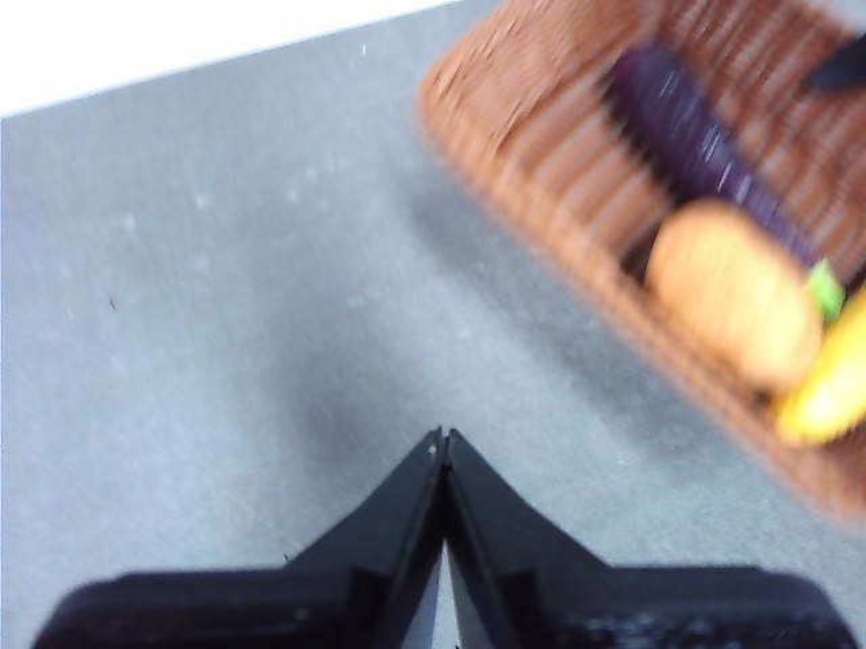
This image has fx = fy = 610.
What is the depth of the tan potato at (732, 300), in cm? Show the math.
Physical span ~ 6.6 cm
Opposite edges: (697, 339), (781, 248)
Span in pixels = sqrt((781 - 697)**2 + (339 - 248)**2) = 124 px
Distance = focal length * physical span / span in pixels = 610 * 6.6 / 124 = 32.5 cm
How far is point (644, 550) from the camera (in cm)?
41.2
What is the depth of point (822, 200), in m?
0.400
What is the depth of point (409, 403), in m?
0.467
